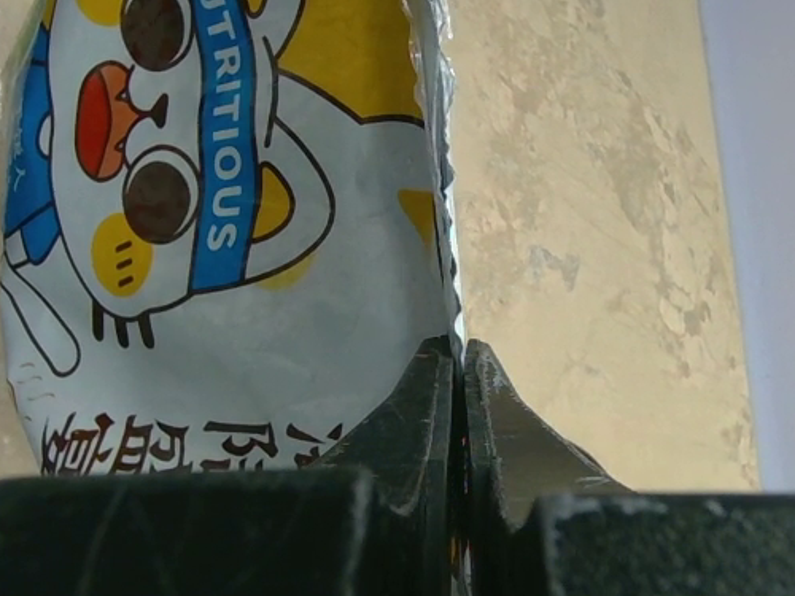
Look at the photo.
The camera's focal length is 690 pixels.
(1) How far does the TCP still need to travel forward to reach the level of the pet-food bag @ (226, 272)? In cm, please.
Solution: 4.3 cm
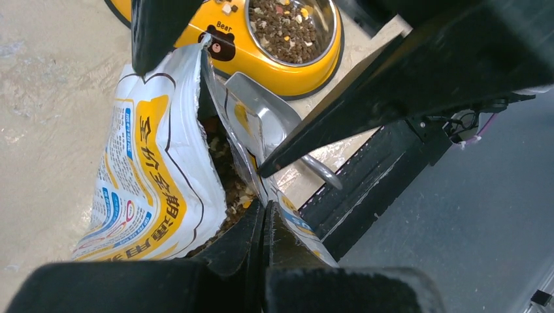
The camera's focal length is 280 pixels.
(2) How far does the TCP still need to travel forward to reach the level of the pet-food bag @ (158, 215)? In cm, please.
Solution: 1.5 cm
